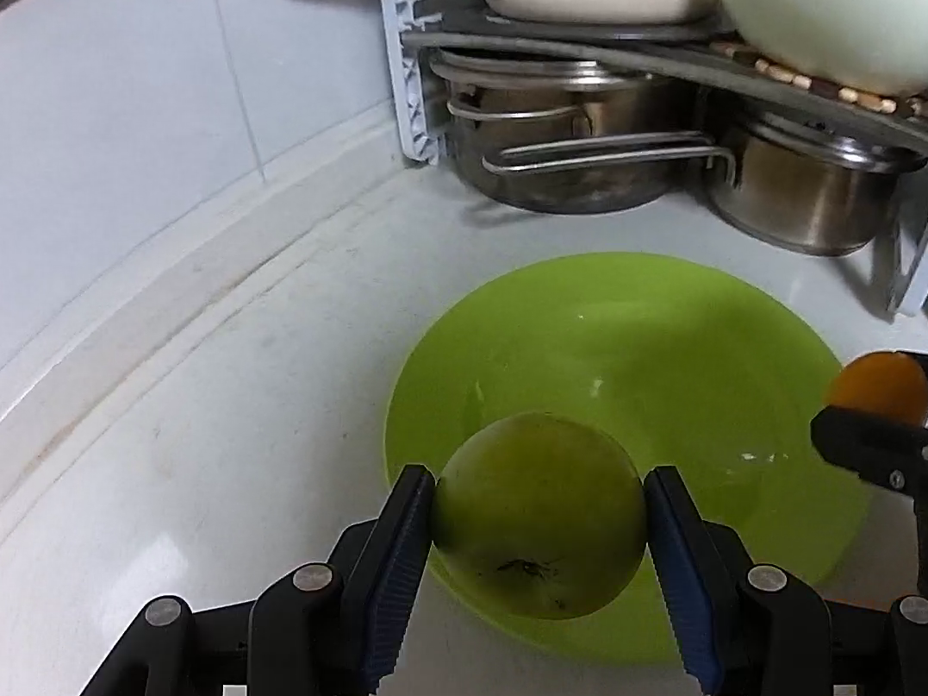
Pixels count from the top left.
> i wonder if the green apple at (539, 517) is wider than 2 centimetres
yes
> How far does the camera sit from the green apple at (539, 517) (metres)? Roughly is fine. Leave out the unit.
0.10
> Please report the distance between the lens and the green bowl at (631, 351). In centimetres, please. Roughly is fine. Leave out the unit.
27
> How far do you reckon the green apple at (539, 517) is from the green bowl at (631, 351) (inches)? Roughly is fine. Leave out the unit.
7
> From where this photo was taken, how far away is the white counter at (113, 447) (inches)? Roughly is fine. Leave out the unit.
9
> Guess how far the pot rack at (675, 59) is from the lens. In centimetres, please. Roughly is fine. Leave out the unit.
26
